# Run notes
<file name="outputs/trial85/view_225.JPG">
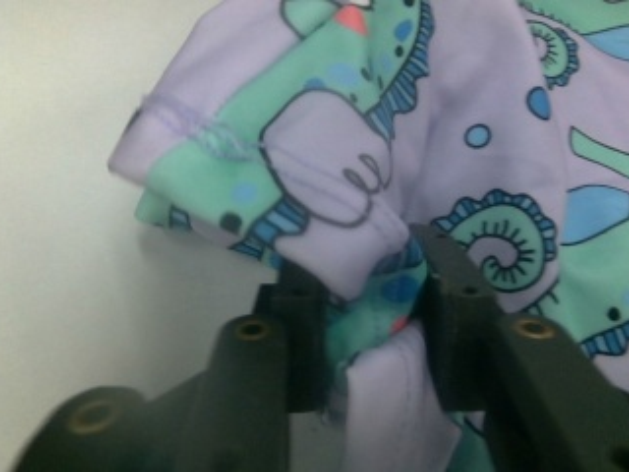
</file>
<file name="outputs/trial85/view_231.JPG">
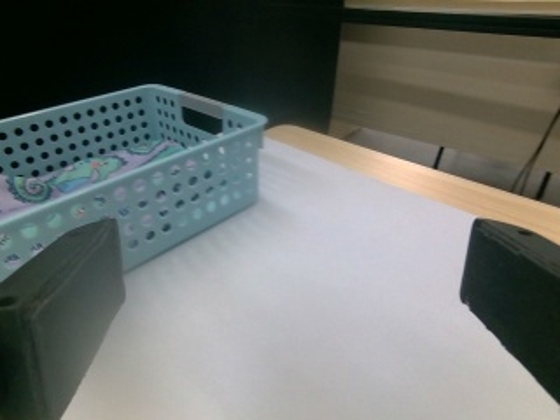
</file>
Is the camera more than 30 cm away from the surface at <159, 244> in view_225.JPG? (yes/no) No.
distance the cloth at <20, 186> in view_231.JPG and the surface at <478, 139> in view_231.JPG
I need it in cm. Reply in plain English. My estimate is 137 cm.
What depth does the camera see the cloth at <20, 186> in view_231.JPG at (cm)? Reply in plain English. Estimated at 33 cm.
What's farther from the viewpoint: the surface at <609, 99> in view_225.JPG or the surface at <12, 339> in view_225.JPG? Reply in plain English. The surface at <609, 99> in view_225.JPG, it's more distant.
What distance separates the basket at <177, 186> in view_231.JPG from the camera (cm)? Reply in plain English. Estimated at 29 cm.
